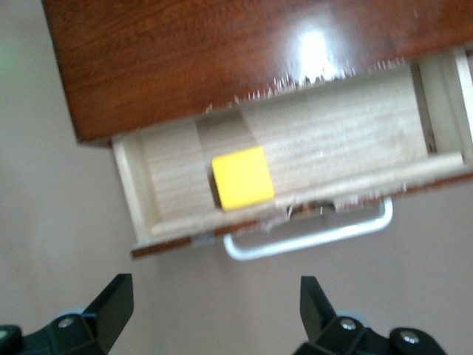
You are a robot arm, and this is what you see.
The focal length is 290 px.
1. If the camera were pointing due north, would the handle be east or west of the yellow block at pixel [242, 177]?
east
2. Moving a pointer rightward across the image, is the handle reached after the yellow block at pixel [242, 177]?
yes
